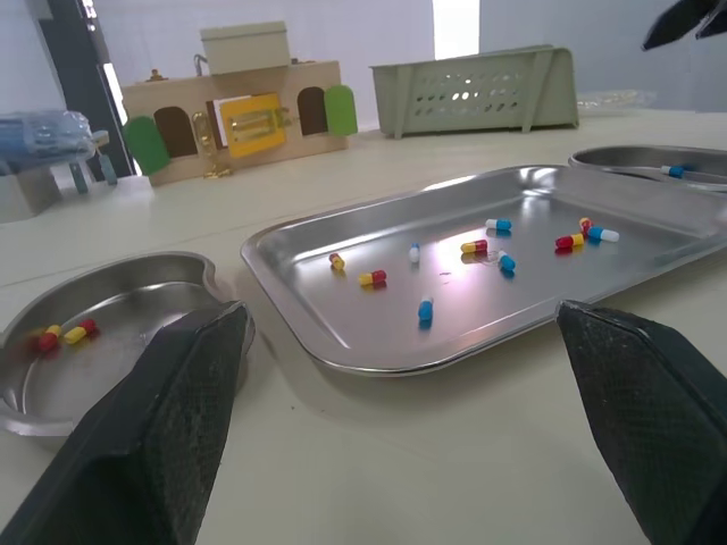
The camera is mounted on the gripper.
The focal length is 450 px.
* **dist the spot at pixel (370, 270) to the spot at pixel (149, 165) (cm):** 48.0
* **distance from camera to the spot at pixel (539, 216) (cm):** 37.9
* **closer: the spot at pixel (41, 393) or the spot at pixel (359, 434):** spot at pixel (359, 434)
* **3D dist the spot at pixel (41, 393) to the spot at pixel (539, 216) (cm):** 36.7
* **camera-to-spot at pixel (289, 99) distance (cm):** 71.0
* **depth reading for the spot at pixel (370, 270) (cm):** 32.0
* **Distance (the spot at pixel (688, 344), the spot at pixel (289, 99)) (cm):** 72.2
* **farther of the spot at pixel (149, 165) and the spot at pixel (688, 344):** spot at pixel (149, 165)
